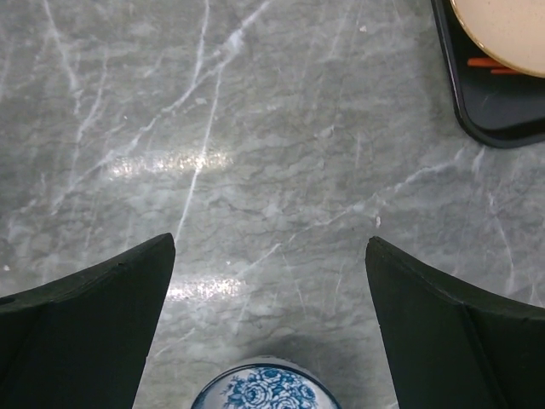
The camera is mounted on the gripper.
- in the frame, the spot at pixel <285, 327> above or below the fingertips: below
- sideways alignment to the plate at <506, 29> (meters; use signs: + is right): +0.172
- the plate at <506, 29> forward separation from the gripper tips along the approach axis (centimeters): 17.4
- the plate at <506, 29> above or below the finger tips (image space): above
